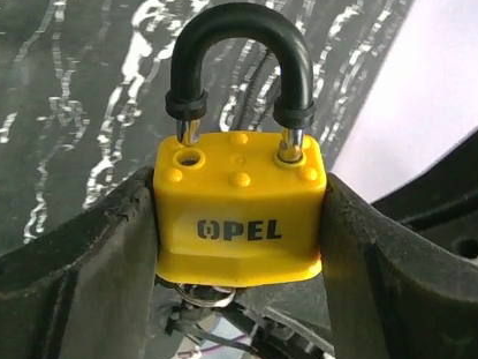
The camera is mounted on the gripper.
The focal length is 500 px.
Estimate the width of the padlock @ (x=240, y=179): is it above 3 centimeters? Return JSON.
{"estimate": true}

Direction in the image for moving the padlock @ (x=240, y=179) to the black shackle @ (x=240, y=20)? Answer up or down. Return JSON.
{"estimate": "up"}

